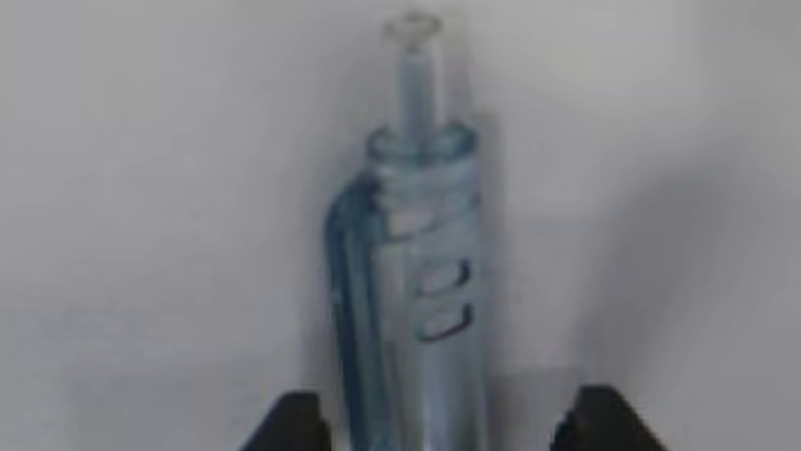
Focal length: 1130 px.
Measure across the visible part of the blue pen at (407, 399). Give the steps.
Actual span ≈ 1.5 cm
Edge pixels: (346, 403), (486, 396)
Span in the image = √((486 - 346)² + (403 - 396)²) = 140 px
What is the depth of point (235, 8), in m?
0.107
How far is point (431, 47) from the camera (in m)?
0.106
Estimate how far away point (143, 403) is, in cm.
12.6
